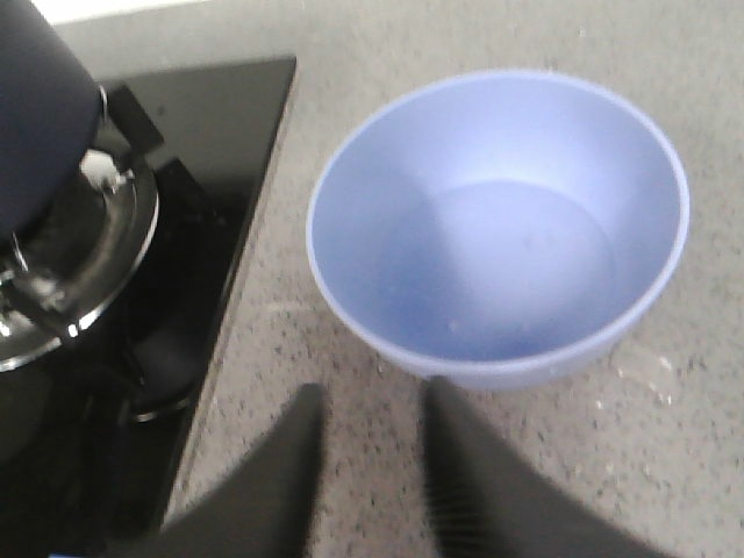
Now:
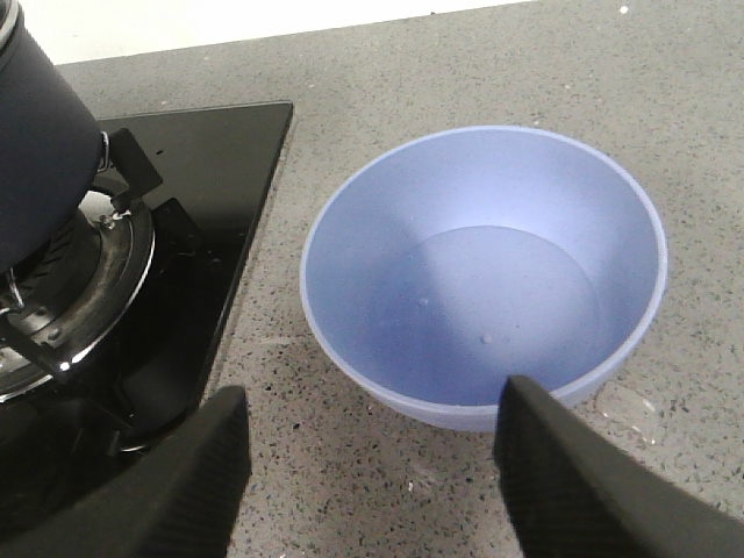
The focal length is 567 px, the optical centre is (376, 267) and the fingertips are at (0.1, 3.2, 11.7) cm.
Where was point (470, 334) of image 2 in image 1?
[479, 292]
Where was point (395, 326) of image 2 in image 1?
[404, 285]
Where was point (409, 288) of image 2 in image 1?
[418, 247]
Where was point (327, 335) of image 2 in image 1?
[335, 294]
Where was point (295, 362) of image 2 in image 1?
[304, 323]
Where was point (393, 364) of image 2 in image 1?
[402, 323]
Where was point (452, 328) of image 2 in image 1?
[462, 286]
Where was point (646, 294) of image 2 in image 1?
[664, 250]
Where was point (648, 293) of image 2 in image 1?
[666, 248]
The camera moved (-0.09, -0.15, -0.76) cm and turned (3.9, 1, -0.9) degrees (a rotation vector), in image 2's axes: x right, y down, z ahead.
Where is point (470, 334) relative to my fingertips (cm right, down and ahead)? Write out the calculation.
Match in image 1: (479, 292)
Lens distortion: small
With the camera's turn undone = (479, 292) rotated by (-3.9, -1, 0.9) degrees = (469, 332)
Disparity in y = 332 - 334 = -2 px, too small to triangulate
Estimated depth ≈ 28.5 cm
Right of the camera = (x - centre x) * depth / focal length = (470 - 376) * 28.5 / 567 = 4.7 cm
Down from the camera = (y - centre y) * depth / focal length = (334 - 267) * 28.5 / 567 = 3.4 cm
Offset = (right, down, depth) - fingertips = (4.7, 3.4, 28.5) - (0.1, 3.2, 11.7) = (4.6, 0.2, 16.8) cm
Between the fingers? no
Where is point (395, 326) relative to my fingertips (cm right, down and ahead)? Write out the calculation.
Match in image 1: (404, 285)
Lens distortion: small
With the camera's turn undone = (404, 285) rotated by (-3.9, -1, 0.9) degrees = (394, 324)
Disparity in y = 324 - 326 = -2 px, too small to triangulate
Estimated depth ≈ 29.4 cm
Right of the camera = (x - centre x) * depth / focal length = (395 - 376) * 29.4 / 567 = 1.0 cm
Down from the camera = (y - centre y) * depth / focal length = (326 - 267) * 29.4 / 567 = 3.1 cm
Offset = (right, down, depth) - fingertips = (1.0, 3.1, 29.4) - (0.1, 3.2, 11.7) = (0.9, -0.1, 17.7) cm
Between the fingers? no
